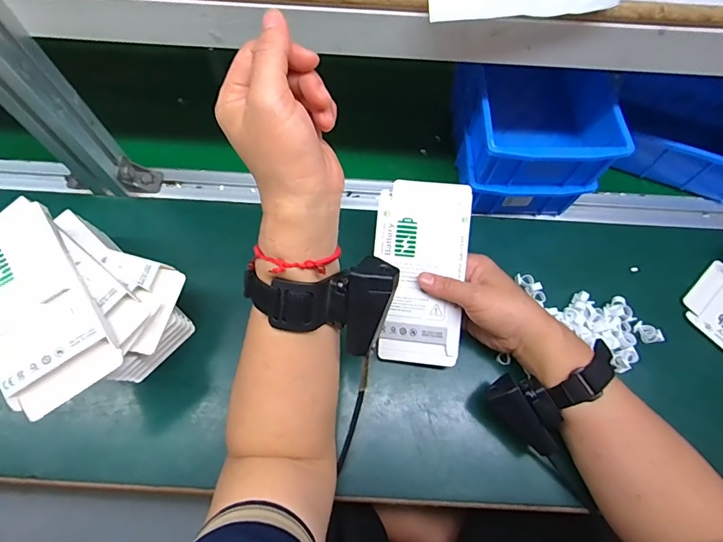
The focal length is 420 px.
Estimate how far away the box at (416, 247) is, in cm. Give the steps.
Edge pixels: (426, 181), (410, 363)
Physical span ≈ 17.5 cm
Span in the image = sqrt((426 - 410)^2 + (363 - 181)^2) = 183 px
Depth = focal length * physical span / span in the image = 420 * 17.5 / 183 = 40.2 cm
